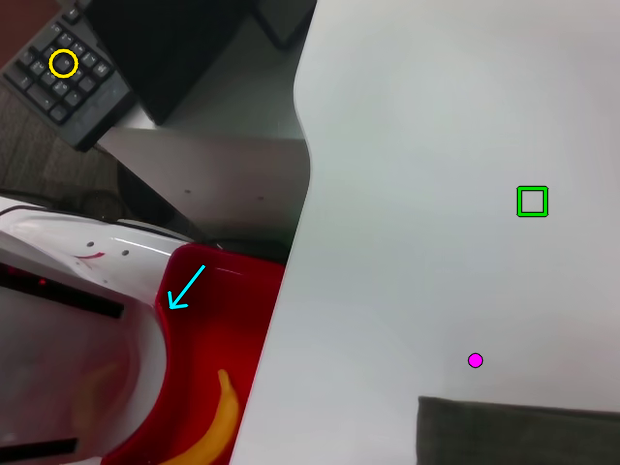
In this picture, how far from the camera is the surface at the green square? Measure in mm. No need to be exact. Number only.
284
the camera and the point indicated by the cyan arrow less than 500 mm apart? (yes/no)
no
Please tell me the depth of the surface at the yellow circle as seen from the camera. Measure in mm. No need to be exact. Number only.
584
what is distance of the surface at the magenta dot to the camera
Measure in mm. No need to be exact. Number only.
268
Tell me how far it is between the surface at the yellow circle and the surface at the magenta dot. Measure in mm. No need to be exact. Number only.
504
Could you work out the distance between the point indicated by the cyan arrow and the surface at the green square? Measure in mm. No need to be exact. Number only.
590
